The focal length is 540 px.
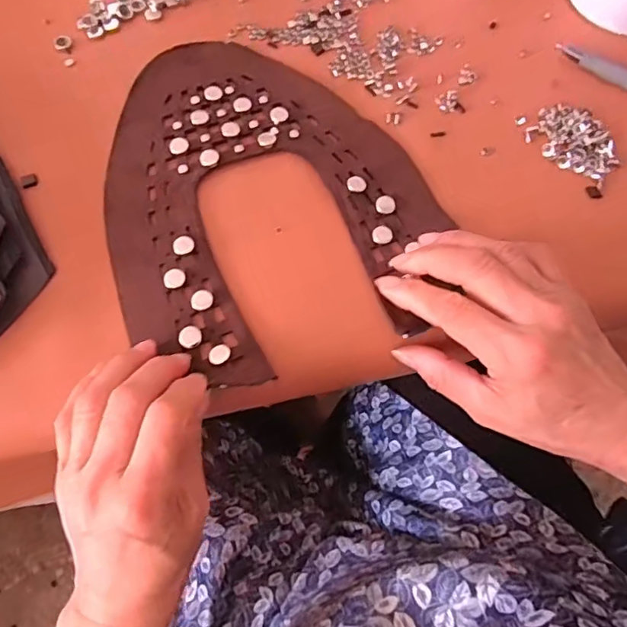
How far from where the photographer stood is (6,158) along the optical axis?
0.327 m

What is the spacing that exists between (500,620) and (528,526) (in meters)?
0.170

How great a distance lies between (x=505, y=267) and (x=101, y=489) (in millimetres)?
216

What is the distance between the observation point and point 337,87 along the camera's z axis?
0.377 m

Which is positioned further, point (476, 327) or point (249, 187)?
point (249, 187)

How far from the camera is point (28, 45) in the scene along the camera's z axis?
1.210ft

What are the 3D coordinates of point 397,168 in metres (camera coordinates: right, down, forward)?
(0.053, -0.093, 0.353)

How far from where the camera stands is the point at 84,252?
308 mm

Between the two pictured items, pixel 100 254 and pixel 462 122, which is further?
pixel 462 122

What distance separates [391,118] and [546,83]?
118 millimetres

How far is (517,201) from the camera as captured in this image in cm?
35.1

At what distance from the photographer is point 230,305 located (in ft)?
1.008

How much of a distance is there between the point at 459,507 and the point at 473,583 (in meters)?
0.157

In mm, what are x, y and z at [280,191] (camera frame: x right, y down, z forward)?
(-21, -76, 337)

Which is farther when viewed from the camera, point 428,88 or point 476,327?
point 428,88

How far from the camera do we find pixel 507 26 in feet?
1.346

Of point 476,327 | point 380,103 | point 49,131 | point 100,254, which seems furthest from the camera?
point 380,103

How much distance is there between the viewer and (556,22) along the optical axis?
0.418 metres

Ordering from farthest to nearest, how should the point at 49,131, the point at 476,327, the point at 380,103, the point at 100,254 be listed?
the point at 380,103
the point at 49,131
the point at 100,254
the point at 476,327

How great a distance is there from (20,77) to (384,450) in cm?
41.8

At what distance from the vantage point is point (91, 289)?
0.300 metres

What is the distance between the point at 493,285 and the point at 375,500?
0.260 meters

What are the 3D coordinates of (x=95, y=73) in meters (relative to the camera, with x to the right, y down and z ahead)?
(-0.150, -0.164, 0.361)
